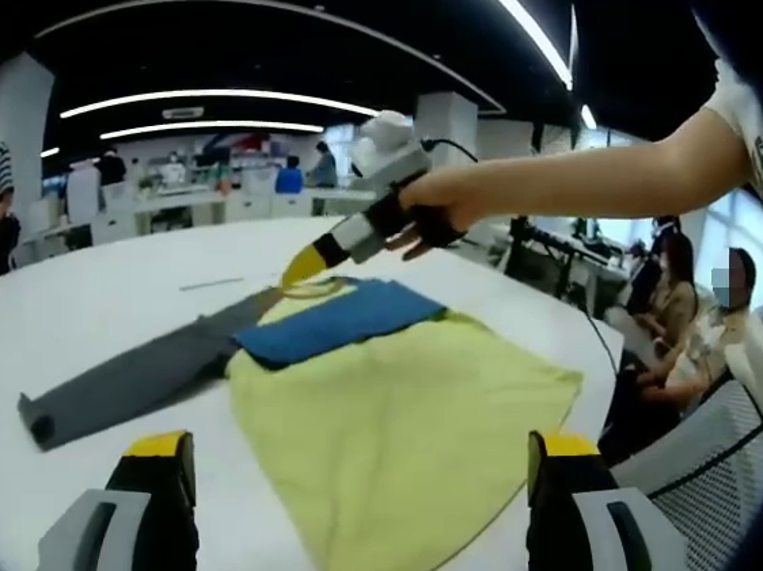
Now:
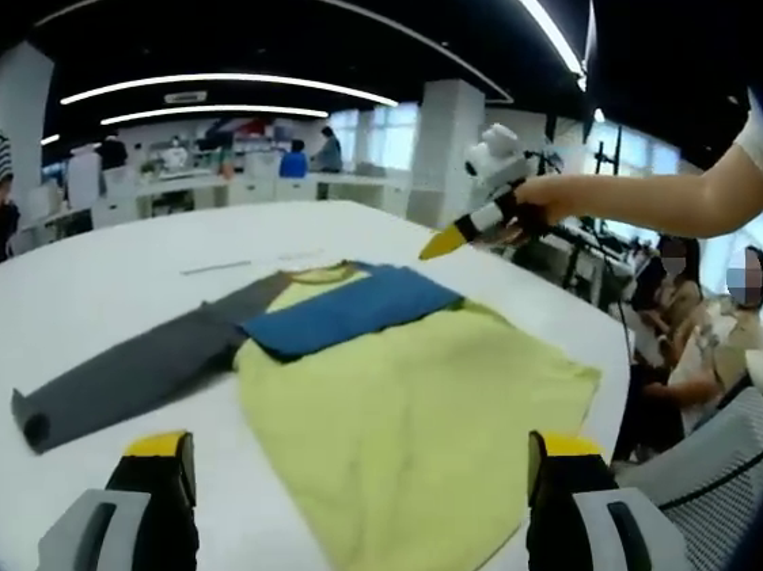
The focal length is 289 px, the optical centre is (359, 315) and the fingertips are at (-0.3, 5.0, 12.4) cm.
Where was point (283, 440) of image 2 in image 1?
[271, 442]
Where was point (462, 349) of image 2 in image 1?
[442, 357]
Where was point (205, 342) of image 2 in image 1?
[201, 352]
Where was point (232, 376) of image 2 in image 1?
[224, 383]
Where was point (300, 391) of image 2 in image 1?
[288, 396]
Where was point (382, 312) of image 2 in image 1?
[367, 323]
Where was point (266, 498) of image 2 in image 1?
[255, 494]
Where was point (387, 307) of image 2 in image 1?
[372, 318]
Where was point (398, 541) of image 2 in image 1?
[373, 536]
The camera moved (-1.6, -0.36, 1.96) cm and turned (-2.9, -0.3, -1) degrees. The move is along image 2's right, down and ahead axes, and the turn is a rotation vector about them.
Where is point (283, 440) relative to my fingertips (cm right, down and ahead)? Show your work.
Same point in image 1: (271, 442)
Lens distortion: too large to triangulate
Estimated depth ≈ 19.1 cm
Right of the camera ≈ -5.6 cm
Down from the camera ≈ 9.1 cm
Offset = (right, down, depth) - fingertips = (-5.6, 9.1, 19.1) - (-0.3, 5.0, 12.4) = (-5.3, 4.1, 6.7) cm
Between the fingers? no
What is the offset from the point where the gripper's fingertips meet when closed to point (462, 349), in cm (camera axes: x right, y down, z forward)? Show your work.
Same point in image 1: (442, 357)
Lens distortion: too large to triangulate
Estimated depth ≈ 31.9 cm
Right of the camera ≈ 11.9 cm
Down from the camera ≈ 3.9 cm
Offset = (right, down, depth) - fingertips = (11.9, 3.9, 31.9) - (-0.3, 5.0, 12.4) = (12.2, -1.1, 19.5) cm
Between the fingers? no
